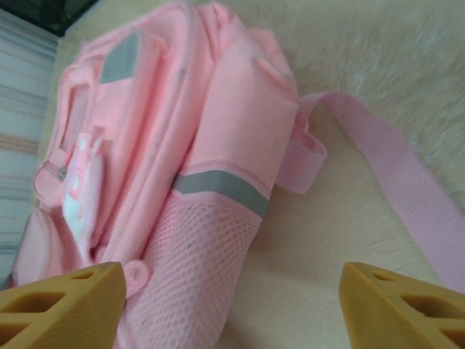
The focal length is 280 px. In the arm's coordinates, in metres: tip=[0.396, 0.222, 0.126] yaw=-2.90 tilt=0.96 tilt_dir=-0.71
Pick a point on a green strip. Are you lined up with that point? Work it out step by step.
Green strip: pixel (220, 182)
Spot straight below the gripper: (346, 267)
Offset right in the image ≈ -0.024 m
Offset up in the image ≈ 0.041 m
Image right, in the arm's axes = (cos(yaw), sin(yaw)) = (cos(-2.90), sin(-2.90)) = (-0.971, -0.239)
Image up, in the arm's axes = (-sin(yaw), cos(yaw)) = (0.239, -0.971)
Move = offset right × image right + offset up × image up = -0.024 × (-0.971, -0.239) + 0.041 × (0.239, -0.971) = (0.033, -0.034) m
New position = tip + move = (0.396, 0.222) + (0.033, -0.034) = (0.429, 0.188) m
Distance to move = √(0.033² + (-0.034)²) = 0.047 m
Lined up (within 0.02 m)? 0.047 ≥ 0.02, so no
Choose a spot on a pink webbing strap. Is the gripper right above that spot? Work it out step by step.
Pink webbing strap: pixel (429, 214)
Spot straight below the gripper: (346, 267)
Offset right in the image ≈ 0.047 m
Offset up in the image ≈ 0.028 m
Image right, in the arm's axes = (cos(yaw), sin(yaw)) = (cos(-2.90), sin(-2.90)) = (-0.971, -0.239)
Image up, in the arm's axes = (-sin(yaw), cos(yaw)) = (0.239, -0.971)
Move = offset right × image right + offset up × image up = 0.047 × (-0.971, -0.239) + 0.028 × (0.239, -0.971) = (-0.039, -0.038) m
New position = tip + move = (0.396, 0.222) + (-0.039, -0.038) = (0.357, 0.184) m
Distance to move = √((-0.039)² + (-0.038)²) = 0.054 m
Lined up (within 0.02 m)? 0.054 ≥ 0.02, so no
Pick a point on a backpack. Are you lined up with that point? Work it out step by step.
Backpack: pixel (141, 123)
Spot straight below the gripper: (346, 267)
Offset right in the image ≈ -0.092 m
Offset up in the image ≈ 0.091 m
Image right, in the arm's axes = (cos(yaw), sin(yaw)) = (cos(-2.90), sin(-2.90)) = (-0.971, -0.239)
Image up, in the arm's axes = (-sin(yaw), cos(yaw)) = (0.239, -0.971)
Move = offset right × image right + offset up × image up = -0.092 × (-0.971, -0.239) + 0.091 × (0.239, -0.971) = (0.111, -0.066) m
New position = tip + move = (0.396, 0.222) + (0.111, -0.066) = (0.507, 0.156) m
Distance to move = √(0.111² + (-0.066)²) = 0.129 m
Lined up (within 0.02 m)? 0.129 ≥ 0.02, so no
